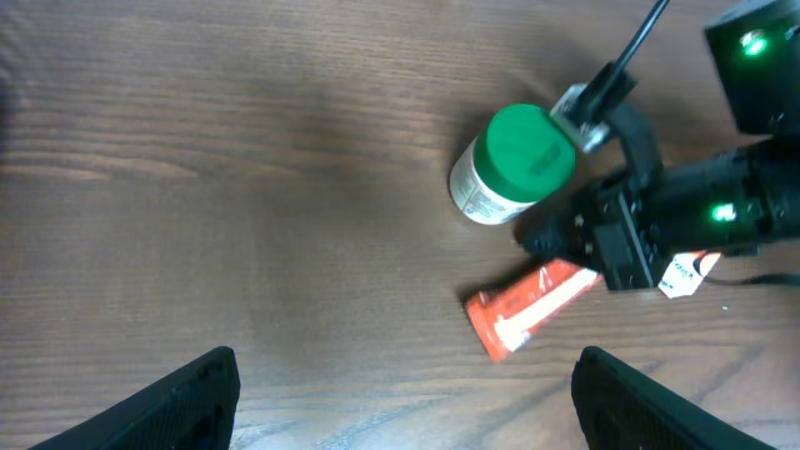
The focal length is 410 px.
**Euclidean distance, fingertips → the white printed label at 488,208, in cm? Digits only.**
22.4

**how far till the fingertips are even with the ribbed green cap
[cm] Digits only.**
19.1

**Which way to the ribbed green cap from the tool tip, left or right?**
right

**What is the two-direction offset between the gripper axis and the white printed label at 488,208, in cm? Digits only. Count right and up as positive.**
(6.4, -5.0)

